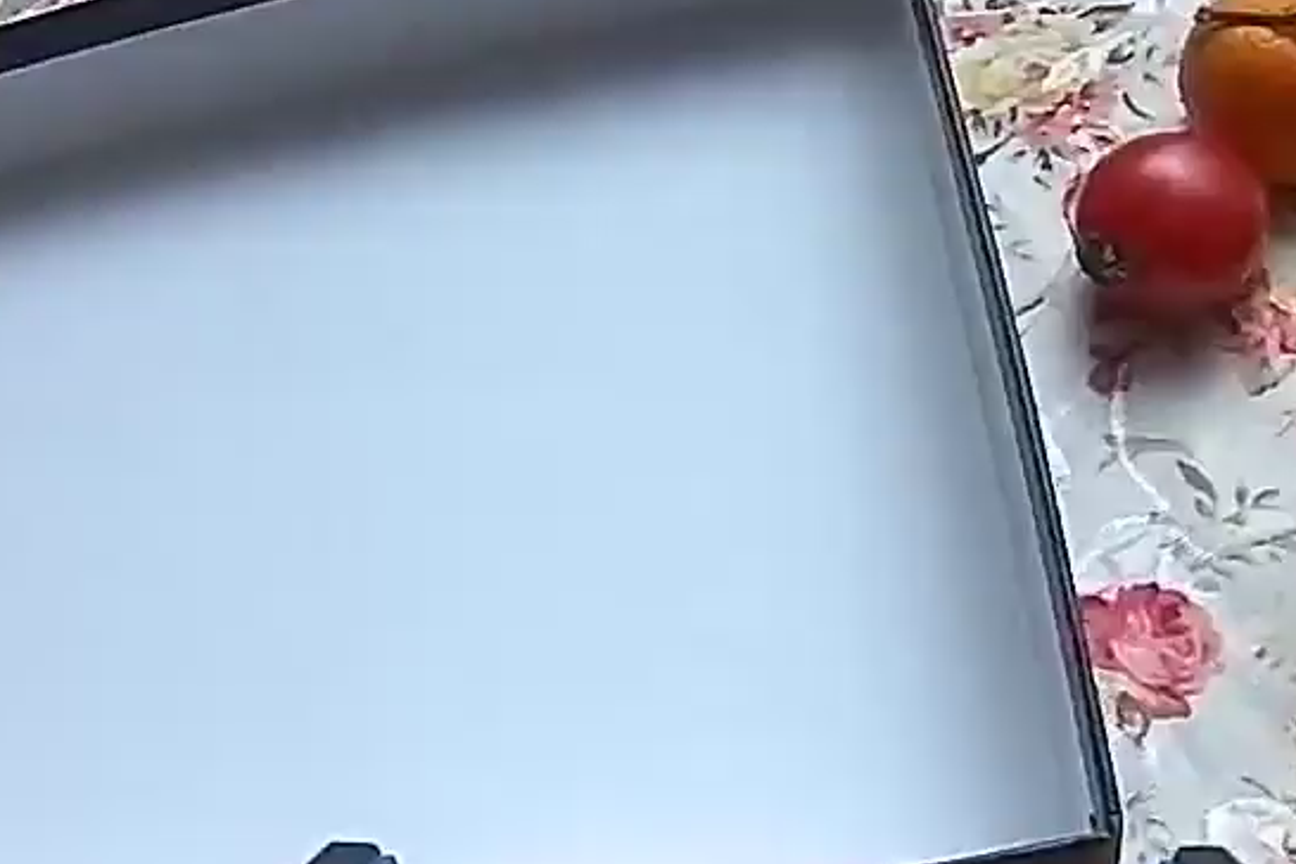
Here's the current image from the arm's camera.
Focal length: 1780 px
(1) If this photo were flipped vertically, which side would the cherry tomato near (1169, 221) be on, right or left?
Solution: right
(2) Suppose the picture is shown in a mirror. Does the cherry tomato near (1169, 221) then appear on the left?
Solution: yes
